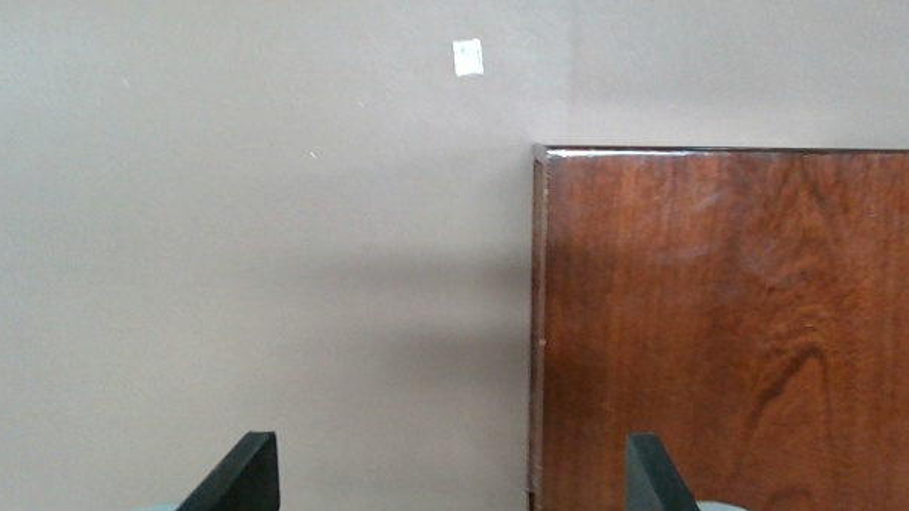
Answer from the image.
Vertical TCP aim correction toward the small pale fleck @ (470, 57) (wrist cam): Up
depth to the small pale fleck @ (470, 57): 20.7 inches
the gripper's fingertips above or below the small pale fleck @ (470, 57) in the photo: Below
